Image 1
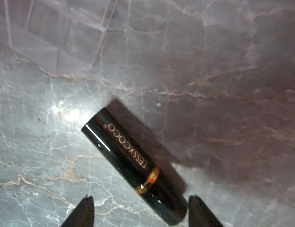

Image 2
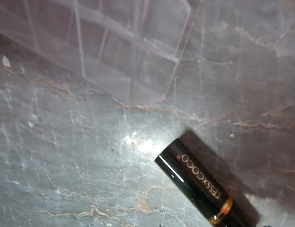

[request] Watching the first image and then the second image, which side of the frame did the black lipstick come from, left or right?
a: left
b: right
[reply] a
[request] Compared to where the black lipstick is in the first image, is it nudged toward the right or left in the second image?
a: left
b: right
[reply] b
